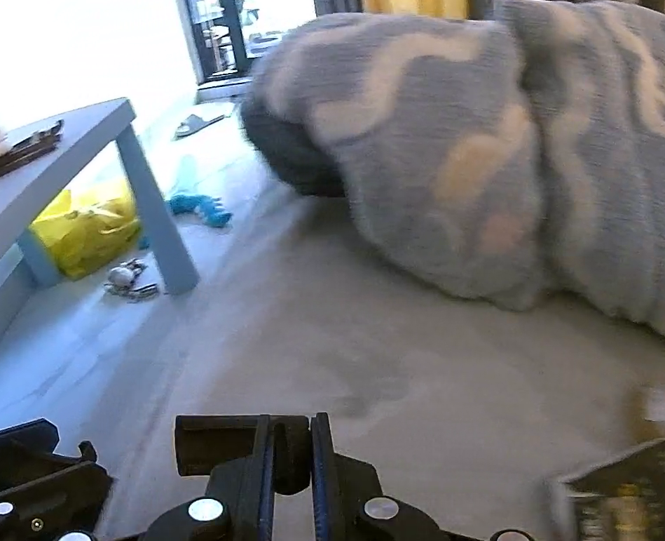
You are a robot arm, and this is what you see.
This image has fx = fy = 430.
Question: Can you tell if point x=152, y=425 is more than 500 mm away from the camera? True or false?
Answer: false

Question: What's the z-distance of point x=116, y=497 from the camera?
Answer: about 186 mm

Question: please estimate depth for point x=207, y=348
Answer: about 252 mm

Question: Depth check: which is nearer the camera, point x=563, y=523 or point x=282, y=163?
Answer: point x=563, y=523

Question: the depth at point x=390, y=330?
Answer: about 242 mm

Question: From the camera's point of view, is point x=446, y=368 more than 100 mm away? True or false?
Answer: true

